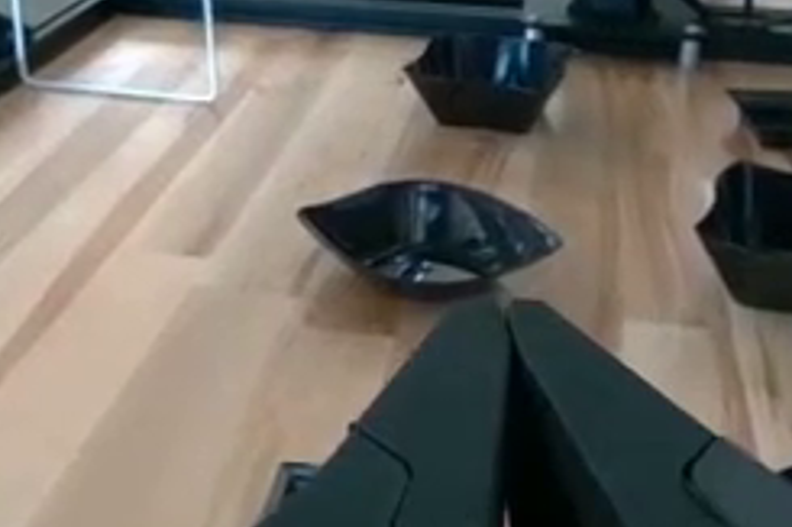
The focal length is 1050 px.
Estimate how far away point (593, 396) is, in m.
0.082
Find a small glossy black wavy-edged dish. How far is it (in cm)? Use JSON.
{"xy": [425, 234], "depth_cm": 46.7}
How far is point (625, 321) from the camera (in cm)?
44.2
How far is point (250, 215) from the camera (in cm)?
51.2
